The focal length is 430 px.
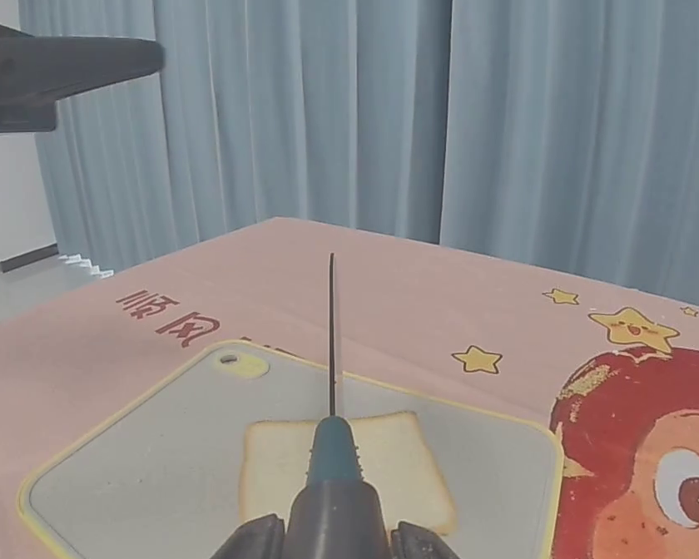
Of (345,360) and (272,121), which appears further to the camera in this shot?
(272,121)

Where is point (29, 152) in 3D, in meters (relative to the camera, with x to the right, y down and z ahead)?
(-2.291, -0.944, 2.620)

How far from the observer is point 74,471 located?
20.6 centimetres

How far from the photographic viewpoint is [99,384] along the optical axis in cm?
28.6

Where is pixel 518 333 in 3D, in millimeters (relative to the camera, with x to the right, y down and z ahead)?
(141, 45, 347)

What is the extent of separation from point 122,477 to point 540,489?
0.222 m

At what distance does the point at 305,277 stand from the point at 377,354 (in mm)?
170

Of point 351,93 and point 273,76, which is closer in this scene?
point 351,93

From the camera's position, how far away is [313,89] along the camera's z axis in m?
1.183

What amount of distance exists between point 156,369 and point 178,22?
156.2cm

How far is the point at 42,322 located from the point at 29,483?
0.776 ft

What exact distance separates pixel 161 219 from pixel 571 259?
166.3cm

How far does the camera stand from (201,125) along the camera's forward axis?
150.4 cm

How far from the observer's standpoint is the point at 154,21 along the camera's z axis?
1.462 meters

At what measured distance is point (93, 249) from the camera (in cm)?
250.1

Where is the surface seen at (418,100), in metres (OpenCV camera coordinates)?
(0.161, -0.422, 0.976)

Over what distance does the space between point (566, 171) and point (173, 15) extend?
143.6 centimetres

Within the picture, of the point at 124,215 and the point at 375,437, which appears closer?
the point at 375,437

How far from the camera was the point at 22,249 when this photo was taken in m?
2.772

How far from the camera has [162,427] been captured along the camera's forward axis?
0.243 metres

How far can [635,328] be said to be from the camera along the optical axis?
1.145ft

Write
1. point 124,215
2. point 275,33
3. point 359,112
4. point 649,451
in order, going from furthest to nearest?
point 124,215, point 275,33, point 359,112, point 649,451

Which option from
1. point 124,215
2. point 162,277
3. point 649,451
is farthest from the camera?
point 124,215
